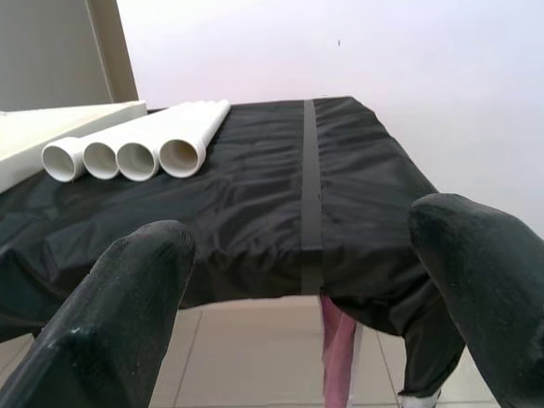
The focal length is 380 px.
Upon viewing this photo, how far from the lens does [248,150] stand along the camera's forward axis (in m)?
0.536

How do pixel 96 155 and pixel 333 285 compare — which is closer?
pixel 333 285

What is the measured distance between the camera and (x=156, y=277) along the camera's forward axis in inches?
3.08

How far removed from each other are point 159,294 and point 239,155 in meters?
0.445

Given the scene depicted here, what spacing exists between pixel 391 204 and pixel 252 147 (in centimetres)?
25.3

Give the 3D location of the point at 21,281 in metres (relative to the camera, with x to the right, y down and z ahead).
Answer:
(-0.205, 0.064, 0.304)

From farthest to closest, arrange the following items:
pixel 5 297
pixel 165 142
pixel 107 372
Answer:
pixel 165 142, pixel 5 297, pixel 107 372

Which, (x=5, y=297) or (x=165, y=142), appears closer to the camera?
(x=5, y=297)

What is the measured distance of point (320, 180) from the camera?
1.363 feet

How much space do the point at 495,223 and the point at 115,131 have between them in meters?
0.504

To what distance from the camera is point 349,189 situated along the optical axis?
0.395 metres

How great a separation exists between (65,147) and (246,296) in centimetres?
31.5

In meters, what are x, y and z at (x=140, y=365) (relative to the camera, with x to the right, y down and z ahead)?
(-0.025, 0.031, 0.072)

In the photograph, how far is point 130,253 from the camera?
7.8 cm

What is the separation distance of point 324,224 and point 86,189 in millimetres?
293

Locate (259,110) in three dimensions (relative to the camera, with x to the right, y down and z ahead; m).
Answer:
(-0.027, -0.204, 0.811)

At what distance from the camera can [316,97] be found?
846mm

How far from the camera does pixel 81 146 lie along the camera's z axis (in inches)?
18.73

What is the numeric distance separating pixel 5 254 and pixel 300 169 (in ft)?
1.016

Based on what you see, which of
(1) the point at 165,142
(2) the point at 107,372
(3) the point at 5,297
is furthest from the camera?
(1) the point at 165,142

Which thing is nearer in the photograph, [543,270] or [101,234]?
[543,270]

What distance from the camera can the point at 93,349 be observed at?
60mm

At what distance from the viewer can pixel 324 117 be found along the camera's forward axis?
0.702 m
